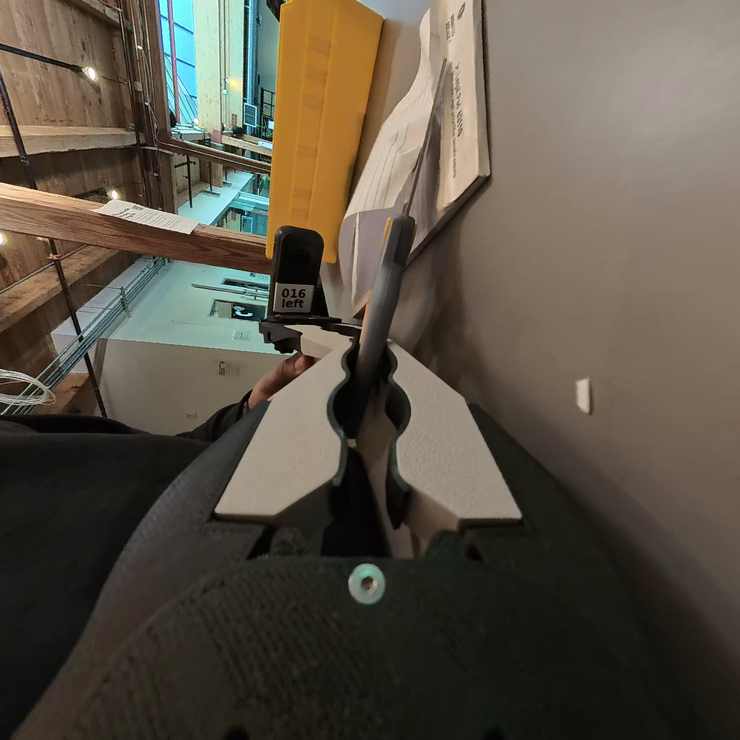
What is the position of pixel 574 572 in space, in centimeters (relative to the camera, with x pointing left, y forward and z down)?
(-3.6, 5.5, 3.6)

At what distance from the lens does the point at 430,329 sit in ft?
0.57

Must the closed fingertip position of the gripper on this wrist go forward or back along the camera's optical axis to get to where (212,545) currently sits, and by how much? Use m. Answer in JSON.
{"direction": "back", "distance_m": 0.094}

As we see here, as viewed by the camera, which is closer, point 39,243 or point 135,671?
point 135,671

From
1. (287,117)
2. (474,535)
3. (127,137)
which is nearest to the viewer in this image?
(474,535)

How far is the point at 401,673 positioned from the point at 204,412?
17.415ft

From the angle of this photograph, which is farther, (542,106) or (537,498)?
(542,106)

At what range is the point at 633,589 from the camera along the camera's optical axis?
0.233 feet

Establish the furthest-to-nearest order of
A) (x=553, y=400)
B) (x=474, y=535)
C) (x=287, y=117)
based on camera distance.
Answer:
(x=287, y=117)
(x=553, y=400)
(x=474, y=535)

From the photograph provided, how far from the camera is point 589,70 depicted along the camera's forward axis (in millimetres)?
93

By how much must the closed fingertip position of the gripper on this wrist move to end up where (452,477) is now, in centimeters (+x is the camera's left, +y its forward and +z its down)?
(-1.9, -8.1, 3.9)

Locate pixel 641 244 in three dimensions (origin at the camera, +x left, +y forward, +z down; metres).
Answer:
(-0.066, 0.076, -0.031)

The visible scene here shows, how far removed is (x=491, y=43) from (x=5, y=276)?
4.52 m

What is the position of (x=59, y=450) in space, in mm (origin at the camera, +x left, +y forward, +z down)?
(244, 244, 63)

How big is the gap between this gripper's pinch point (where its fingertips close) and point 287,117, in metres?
0.35

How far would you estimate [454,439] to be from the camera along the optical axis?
82 mm

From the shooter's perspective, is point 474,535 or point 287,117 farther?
point 287,117

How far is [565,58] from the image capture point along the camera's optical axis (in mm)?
102

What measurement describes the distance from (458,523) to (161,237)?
2066mm

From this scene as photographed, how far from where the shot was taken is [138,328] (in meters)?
4.06

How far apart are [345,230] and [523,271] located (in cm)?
17.2

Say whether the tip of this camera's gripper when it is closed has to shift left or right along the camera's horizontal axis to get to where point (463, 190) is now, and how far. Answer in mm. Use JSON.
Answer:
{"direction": "right", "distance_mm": 43}

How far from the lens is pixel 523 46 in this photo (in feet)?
0.40

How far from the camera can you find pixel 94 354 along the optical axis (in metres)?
3.83

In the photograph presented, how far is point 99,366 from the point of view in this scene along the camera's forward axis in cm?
394.1

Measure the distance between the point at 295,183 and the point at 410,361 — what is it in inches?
14.95

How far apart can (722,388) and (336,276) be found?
45.6cm
